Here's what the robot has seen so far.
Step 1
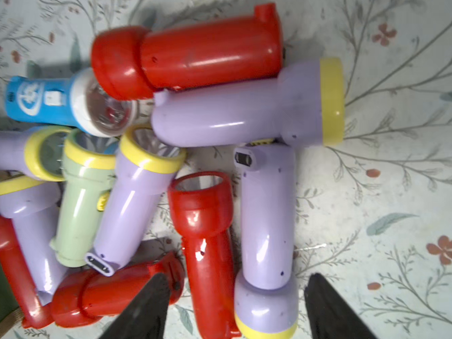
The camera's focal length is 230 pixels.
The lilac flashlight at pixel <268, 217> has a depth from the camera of fourteen centimetres.
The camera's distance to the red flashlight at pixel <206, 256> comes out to sixteen centimetres.
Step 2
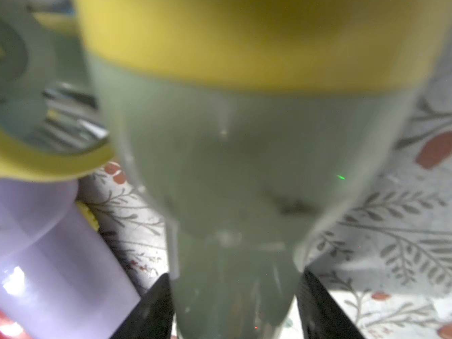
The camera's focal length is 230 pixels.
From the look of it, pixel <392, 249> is seven centimetres from the camera.
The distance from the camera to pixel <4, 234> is seven centimetres.
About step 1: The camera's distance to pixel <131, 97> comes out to sixteen centimetres.
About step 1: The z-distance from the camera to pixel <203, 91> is fourteen centimetres.
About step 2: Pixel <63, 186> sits eight centimetres from the camera.
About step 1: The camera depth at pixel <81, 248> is twenty-one centimetres.
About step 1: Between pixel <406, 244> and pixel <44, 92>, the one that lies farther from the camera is pixel <44, 92>.
